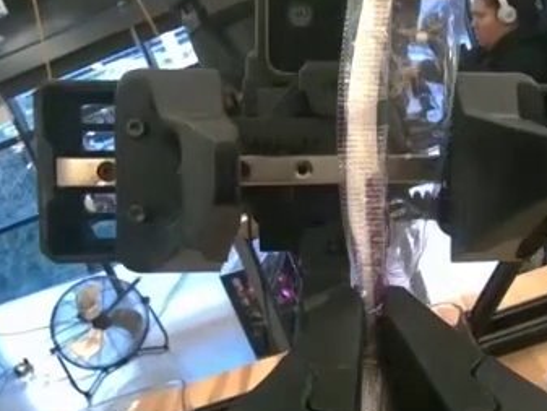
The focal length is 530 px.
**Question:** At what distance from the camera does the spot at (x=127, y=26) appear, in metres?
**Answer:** 4.345 metres

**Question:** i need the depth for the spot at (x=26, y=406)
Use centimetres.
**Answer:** 330.6 centimetres

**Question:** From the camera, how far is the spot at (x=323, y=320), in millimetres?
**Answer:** 87 millimetres

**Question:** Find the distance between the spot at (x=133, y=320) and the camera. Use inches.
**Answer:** 134.2 inches

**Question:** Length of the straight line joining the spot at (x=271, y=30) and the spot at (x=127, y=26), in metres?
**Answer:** 4.517 metres

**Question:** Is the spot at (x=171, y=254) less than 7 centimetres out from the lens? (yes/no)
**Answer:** no

